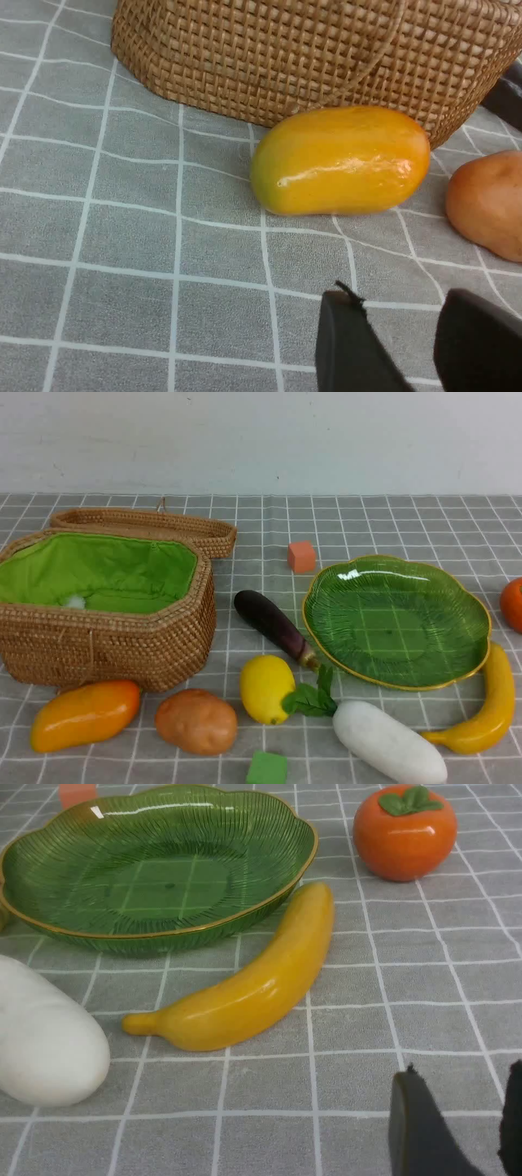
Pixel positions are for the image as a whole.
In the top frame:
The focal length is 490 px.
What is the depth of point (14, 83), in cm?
30.4
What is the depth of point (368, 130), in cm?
26.5
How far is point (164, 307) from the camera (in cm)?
22.4
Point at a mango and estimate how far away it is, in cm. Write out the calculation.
Pixel: (340, 160)
Edge pixels: (252, 162), (429, 158)
Size in the image = √((429 − 252)² + (162 − 158)²) = 177 px
Physical size ≈ 10.1 cm
Depth = focal length × physical size ÷ size in the image = 490 × 10.1 ÷ 177 = 28.0 cm
